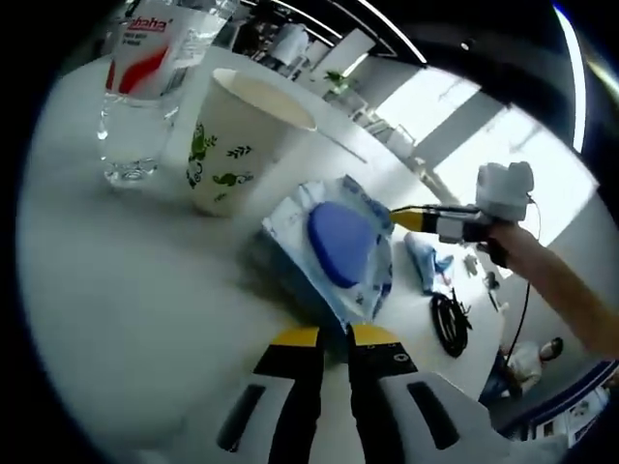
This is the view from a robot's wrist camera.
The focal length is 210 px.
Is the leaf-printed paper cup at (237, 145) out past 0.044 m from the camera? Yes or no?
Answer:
yes
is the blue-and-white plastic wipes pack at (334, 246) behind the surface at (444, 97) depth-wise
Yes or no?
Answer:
no
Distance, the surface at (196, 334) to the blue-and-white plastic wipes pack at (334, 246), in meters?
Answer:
Around 0.122 m.
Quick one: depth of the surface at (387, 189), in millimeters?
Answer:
Roughly 455 mm.
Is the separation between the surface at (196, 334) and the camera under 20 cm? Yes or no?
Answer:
yes
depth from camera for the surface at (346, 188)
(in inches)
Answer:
Around 10.4 in.
